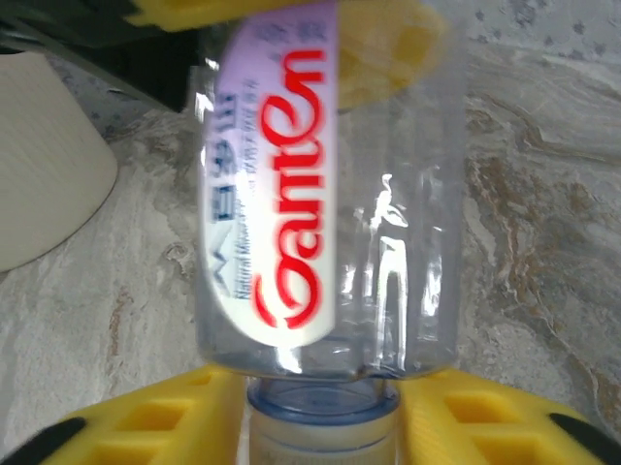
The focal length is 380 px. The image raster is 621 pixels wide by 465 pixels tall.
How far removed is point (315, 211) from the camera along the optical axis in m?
0.063

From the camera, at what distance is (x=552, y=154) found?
0.315 metres

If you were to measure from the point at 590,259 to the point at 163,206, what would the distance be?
0.390m

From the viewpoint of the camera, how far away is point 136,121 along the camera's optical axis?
573 millimetres

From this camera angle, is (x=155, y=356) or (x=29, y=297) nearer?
(x=155, y=356)

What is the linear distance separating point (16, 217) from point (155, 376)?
0.800ft

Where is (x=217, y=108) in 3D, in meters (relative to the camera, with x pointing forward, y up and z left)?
(0.068, 0.023, 0.017)

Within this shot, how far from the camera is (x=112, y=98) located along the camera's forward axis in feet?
1.979

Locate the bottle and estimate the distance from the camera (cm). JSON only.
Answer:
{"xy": [320, 213], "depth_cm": 6.3}

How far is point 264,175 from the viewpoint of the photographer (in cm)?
6.5

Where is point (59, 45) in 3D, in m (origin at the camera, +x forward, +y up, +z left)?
(0.072, 0.036, 0.049)

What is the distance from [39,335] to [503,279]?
0.394 metres

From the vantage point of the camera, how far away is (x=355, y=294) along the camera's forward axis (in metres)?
0.065

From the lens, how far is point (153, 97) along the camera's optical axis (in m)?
0.105

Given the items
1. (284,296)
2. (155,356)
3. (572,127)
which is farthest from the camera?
(572,127)

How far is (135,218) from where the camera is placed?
416 mm

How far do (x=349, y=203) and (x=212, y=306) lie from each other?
1.20 inches

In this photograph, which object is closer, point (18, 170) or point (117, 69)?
point (117, 69)
